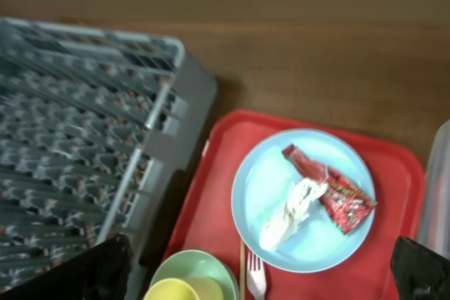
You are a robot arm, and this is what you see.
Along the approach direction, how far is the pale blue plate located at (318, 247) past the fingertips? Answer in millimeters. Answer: About 188 millimeters.
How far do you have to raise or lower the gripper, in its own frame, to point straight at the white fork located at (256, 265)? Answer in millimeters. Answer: The up/down move of the end effector in its own frame that lines it up with the white fork located at (256, 265) is 214 millimeters down.
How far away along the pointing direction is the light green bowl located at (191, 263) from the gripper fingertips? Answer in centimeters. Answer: It's 19.2 centimeters.
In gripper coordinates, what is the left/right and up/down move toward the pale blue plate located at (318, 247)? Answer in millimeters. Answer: The gripper should go 71 millimeters right and 183 millimeters down.
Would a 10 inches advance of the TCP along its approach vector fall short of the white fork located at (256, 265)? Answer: no
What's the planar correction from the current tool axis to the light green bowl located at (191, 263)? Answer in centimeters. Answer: You'd move 9.5 centimeters left and 21.8 centimeters down.
